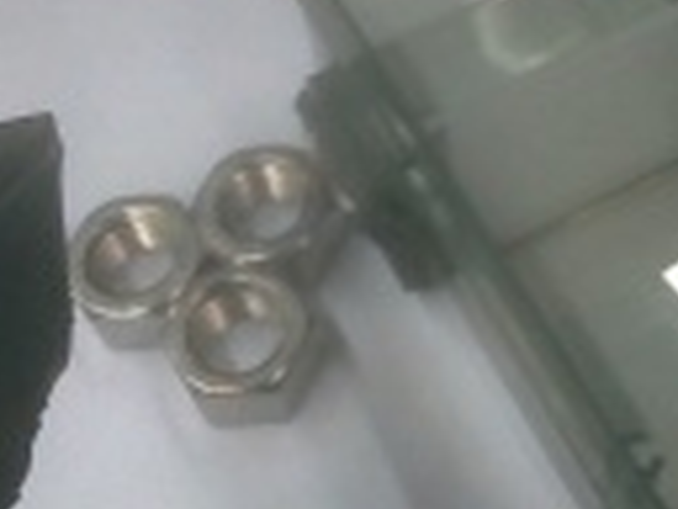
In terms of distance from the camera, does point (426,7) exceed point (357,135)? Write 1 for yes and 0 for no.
1
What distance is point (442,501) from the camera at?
166 millimetres
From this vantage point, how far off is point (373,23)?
198 millimetres
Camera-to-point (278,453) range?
173 millimetres
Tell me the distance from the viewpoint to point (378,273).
184 millimetres
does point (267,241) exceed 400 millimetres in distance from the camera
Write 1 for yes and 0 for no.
0
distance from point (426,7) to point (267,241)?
55 millimetres
